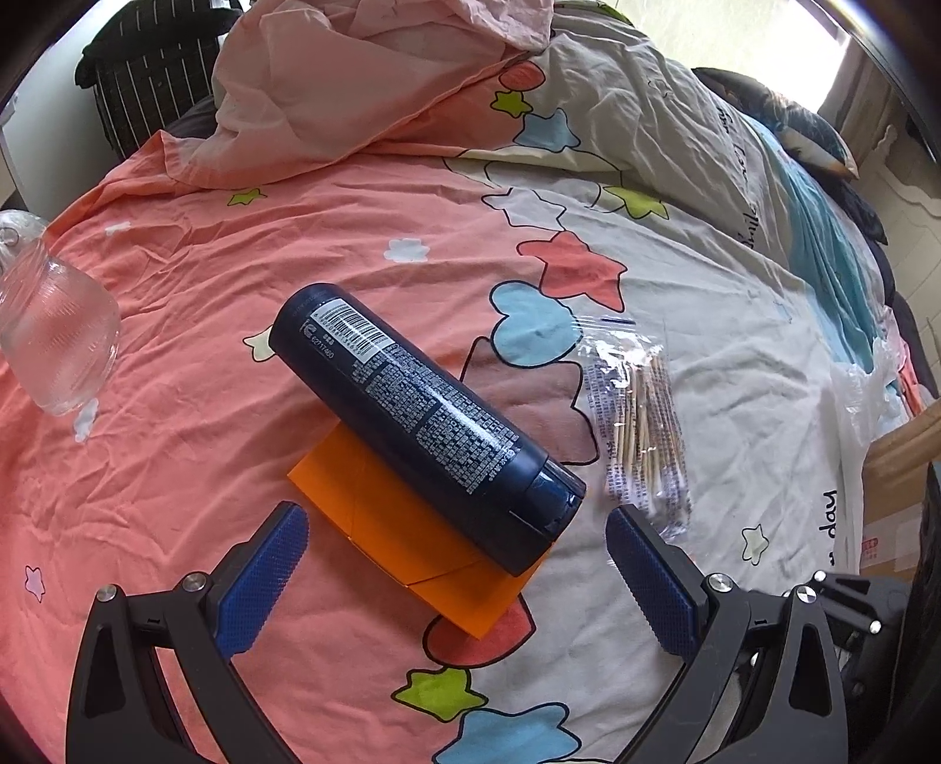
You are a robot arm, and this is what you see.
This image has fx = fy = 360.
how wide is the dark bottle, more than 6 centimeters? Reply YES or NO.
NO
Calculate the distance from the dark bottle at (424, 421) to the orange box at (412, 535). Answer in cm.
4.5 centimeters
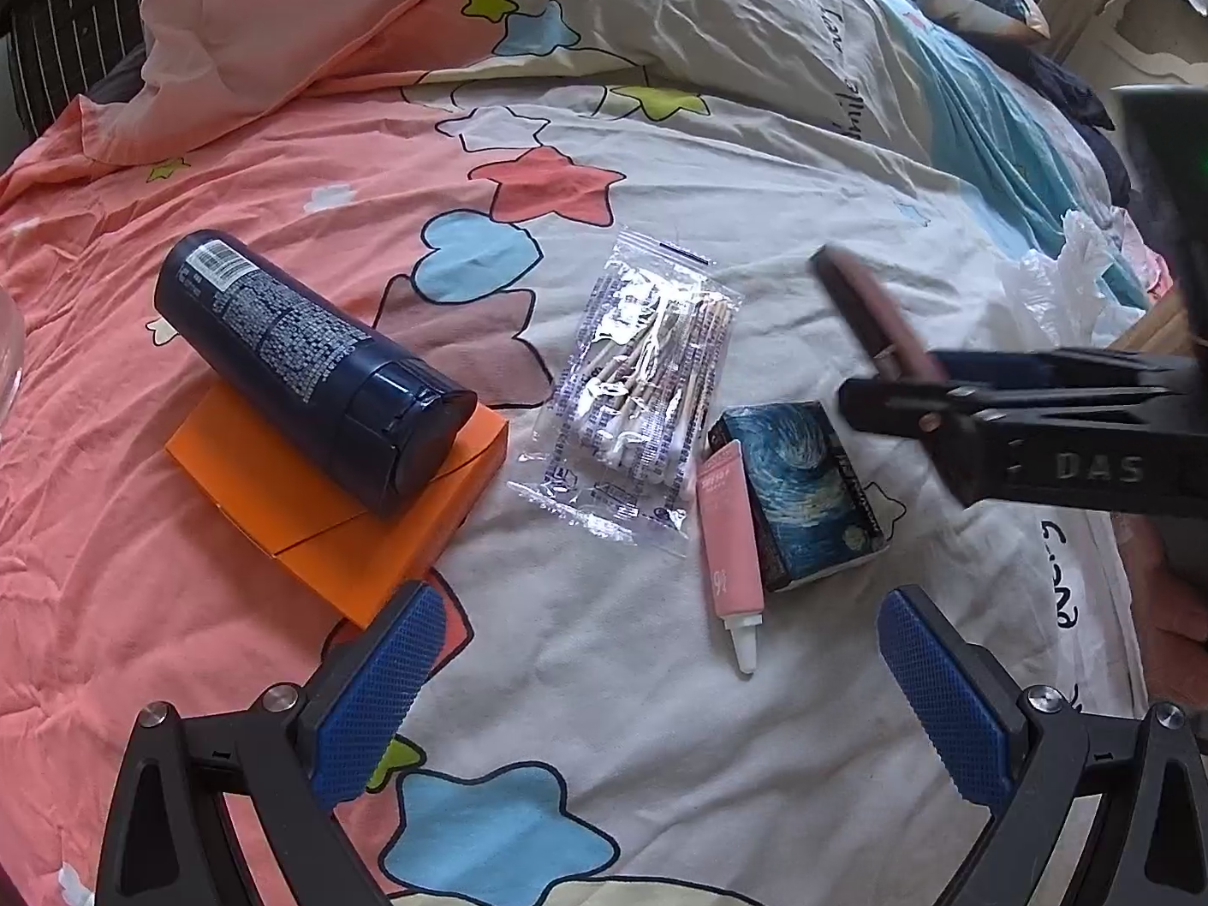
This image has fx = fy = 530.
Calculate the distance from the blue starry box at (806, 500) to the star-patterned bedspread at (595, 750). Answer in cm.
10.4 centimeters
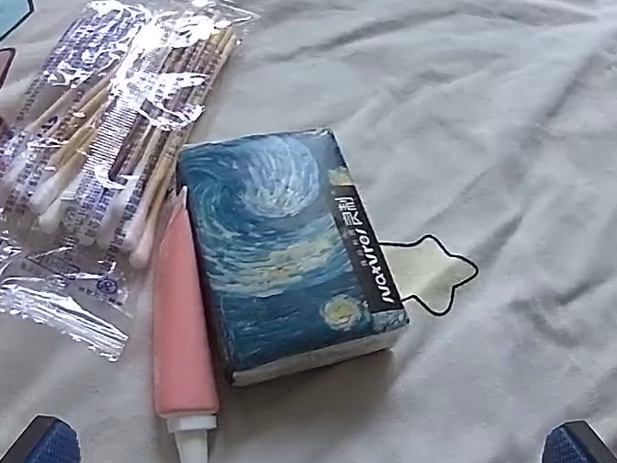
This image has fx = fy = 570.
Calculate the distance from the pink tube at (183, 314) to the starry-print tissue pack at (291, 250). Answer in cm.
3.1 centimeters
